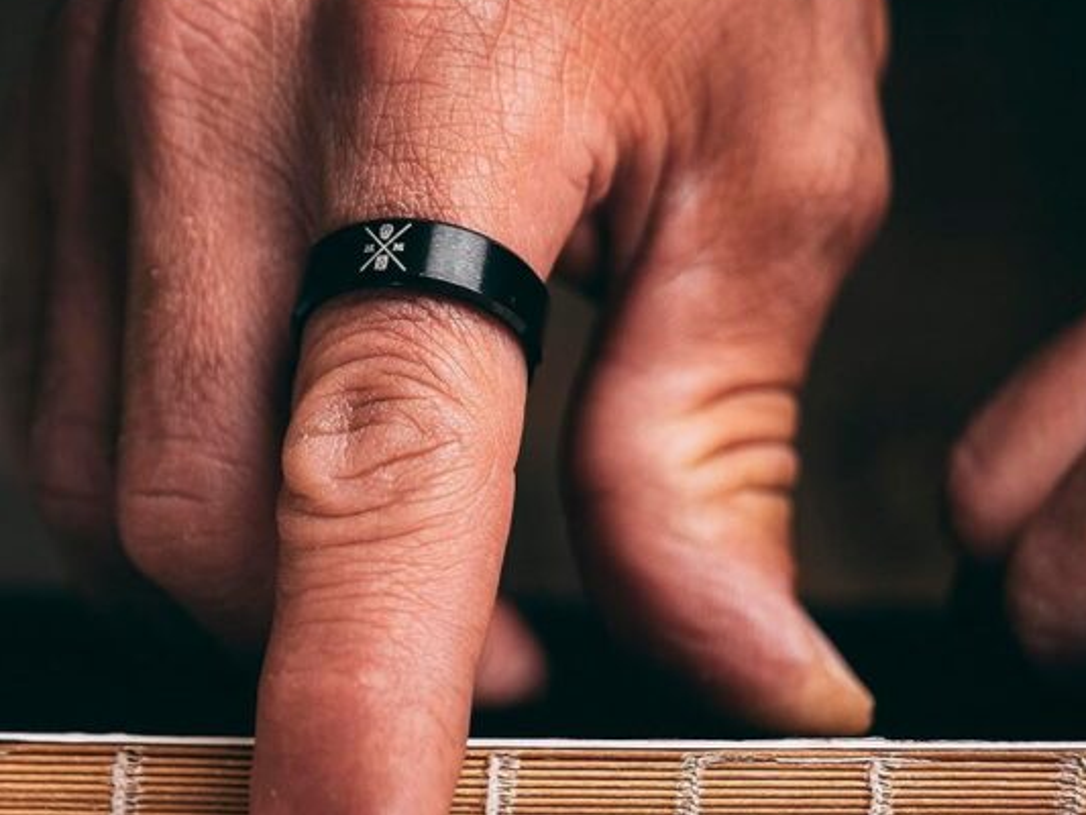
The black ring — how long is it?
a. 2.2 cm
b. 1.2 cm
a. 2.2 cm
